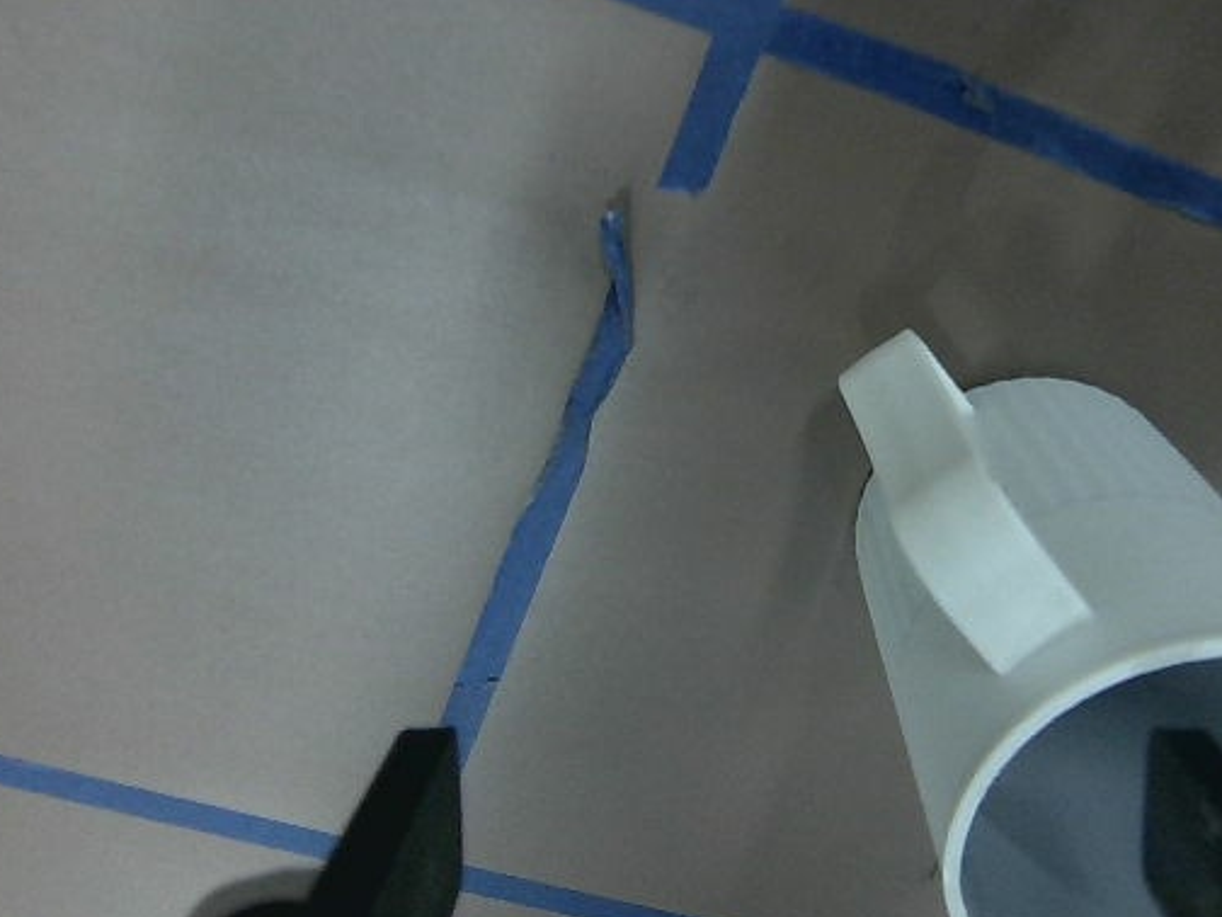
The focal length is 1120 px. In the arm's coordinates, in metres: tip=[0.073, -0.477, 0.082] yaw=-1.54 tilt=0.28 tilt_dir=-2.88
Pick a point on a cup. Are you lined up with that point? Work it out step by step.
Cup: at (1075, 600)
Spot straight below the gripper: (732, 434)
Gap right in the image ≈ 0.047 m
Gap up in the image ≈ 0.011 m (measured parallel to the ground, though from here the point appears below the landing spot)
Image right, in the arm's axes = (cos(yaw), sin(yaw)) = (cos(-1.54), sin(-1.54)) = (0.031, -1.000)
Image up, in the arm's axes = (-sin(yaw), cos(yaw)) = (1.000, 0.031)
Move = gap right × image right + gap up × image up = 0.047 × (0.031, -1.000) + 0.011 × (1.000, 0.031) = (0.012, -0.047) m
Target = tip + move = (0.073, -0.477) + (0.012, -0.047) = (0.085, -0.524) m
Distance to move = √(0.012² + (-0.047)²) = 0.049 m
Lined up (within 0.02 m)? 0.049 ≥ 0.02, so no
